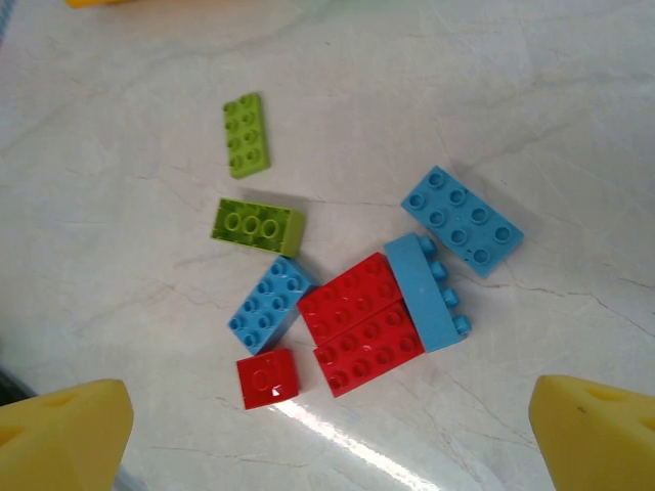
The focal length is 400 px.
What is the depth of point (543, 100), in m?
0.233
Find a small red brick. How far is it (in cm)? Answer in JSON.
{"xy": [267, 375], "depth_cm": 25.7}
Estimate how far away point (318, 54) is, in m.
0.305
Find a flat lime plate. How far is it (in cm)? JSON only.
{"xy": [246, 133], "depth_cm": 30.7}
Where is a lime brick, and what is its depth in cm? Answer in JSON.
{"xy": [257, 224], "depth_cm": 28.0}
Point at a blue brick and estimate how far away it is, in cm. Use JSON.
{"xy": [425, 292], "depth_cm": 21.5}
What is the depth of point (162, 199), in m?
0.352
